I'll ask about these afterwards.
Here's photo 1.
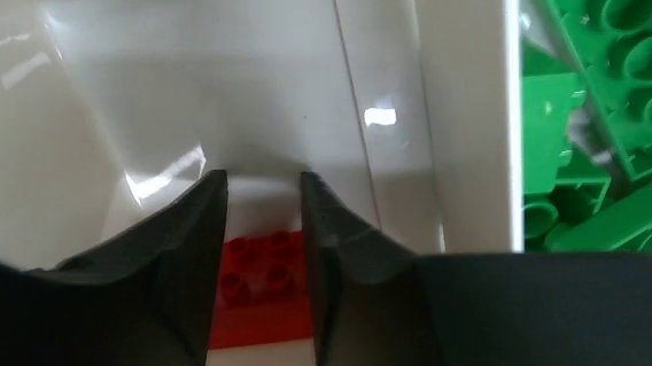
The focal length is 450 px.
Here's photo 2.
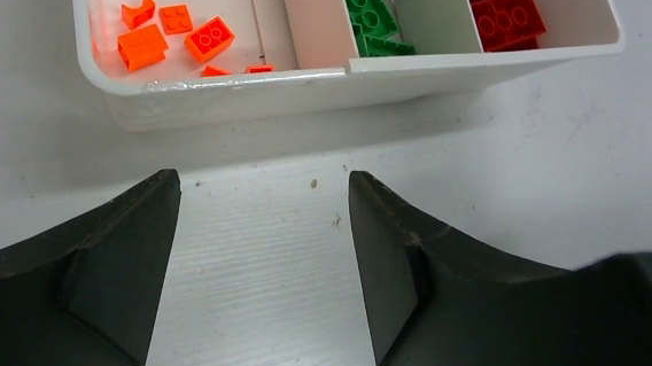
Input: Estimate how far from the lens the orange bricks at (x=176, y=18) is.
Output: 260 mm
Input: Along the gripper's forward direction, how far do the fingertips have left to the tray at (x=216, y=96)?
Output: 47 mm
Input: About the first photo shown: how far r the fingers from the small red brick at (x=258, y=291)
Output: 36 mm
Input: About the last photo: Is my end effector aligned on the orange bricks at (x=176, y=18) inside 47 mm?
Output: no
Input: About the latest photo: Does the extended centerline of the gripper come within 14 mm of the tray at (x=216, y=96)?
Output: no
